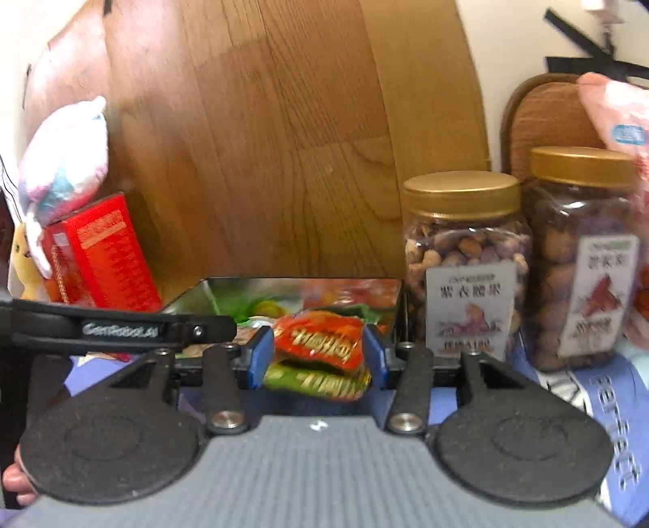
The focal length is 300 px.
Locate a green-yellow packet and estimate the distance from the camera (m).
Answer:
(321,382), 0.144 m

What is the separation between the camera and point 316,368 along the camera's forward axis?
15.9 centimetres

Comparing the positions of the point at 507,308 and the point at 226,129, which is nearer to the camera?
the point at 507,308

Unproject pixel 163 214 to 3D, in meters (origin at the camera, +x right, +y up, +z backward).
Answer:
(-0.205, 0.063, -0.368)

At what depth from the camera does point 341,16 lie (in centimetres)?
20.2

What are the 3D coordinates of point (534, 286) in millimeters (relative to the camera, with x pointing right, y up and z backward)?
(164, -19, -183)

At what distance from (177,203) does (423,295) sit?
1.017ft

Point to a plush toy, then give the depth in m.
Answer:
(65, 163), 0.244 m

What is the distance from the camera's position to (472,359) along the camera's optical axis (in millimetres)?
82

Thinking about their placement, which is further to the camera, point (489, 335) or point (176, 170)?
point (176, 170)

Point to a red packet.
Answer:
[321, 339]

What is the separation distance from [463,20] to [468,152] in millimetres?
128

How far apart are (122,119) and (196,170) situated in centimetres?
15.1

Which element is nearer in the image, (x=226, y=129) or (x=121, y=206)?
(x=226, y=129)

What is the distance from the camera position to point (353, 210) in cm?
29.6

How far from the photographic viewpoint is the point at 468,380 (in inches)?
2.80

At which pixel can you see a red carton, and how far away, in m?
(102, 252), 0.303 m

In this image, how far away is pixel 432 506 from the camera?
0.033 metres

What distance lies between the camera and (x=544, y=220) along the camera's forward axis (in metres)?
0.164

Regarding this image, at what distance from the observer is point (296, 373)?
155 mm

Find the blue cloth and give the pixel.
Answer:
[609,406]

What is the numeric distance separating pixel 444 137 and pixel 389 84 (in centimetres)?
6.8

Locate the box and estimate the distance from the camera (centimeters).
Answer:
(284, 282), 27.8 centimeters
